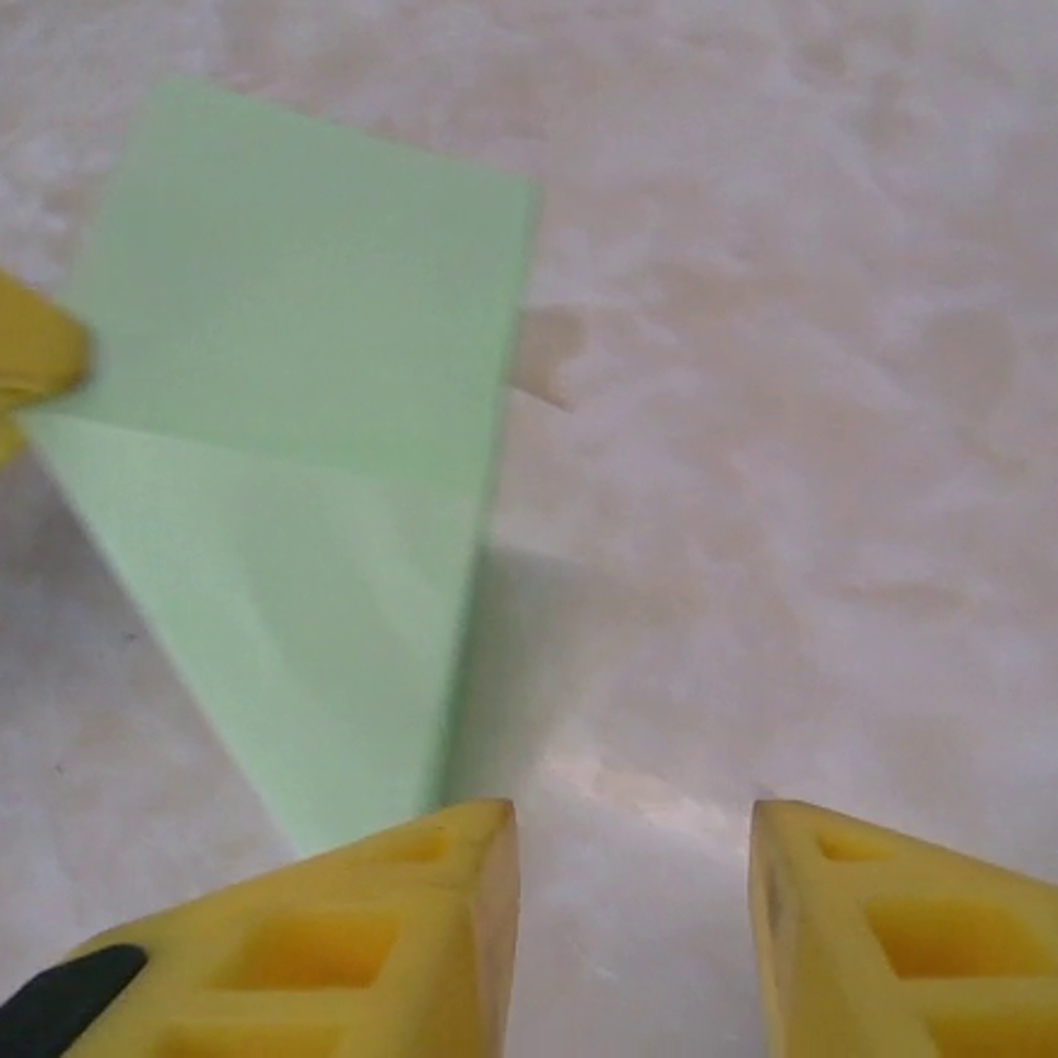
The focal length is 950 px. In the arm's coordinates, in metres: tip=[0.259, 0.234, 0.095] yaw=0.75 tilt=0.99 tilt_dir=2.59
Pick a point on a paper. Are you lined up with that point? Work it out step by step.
Paper: pixel (295, 285)
Spot straight below the gripper: (814, 907)
Gap right in the picture ~ -0.094 m
Gap up in the picture ~ 0.128 m
Picture right, in the arm's axes = (cos(yaw), sin(yaw)) = (cos(0.75), sin(0.75)) = (0.732, 0.682)
Picture up, in the arm's axes = (-sin(yaw), cos(yaw)) = (-0.682, 0.732)
Move = gap right * picture right + gap up * picture up = -0.094 * (0.732, 0.682) + 0.128 * (-0.682, 0.732) = (-0.156, 0.030) m
New position = tip + move = (0.259, 0.234) + (-0.156, 0.030) = (0.103, 0.264) m
Distance to move = sqrt((-0.156)**2 + 0.030**2) = 0.159 m
Lined up (within 0.02 m)? 0.159 >= 0.02, so no
